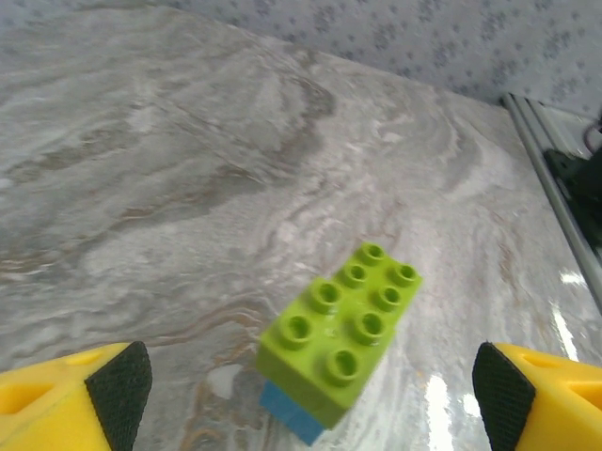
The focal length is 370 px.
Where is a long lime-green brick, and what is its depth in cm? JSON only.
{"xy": [323, 348], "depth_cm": 10.6}
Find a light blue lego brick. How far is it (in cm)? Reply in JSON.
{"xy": [275, 399], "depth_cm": 16.4}
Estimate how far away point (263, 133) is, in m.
0.414
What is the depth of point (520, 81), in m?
0.685
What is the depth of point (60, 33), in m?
0.483
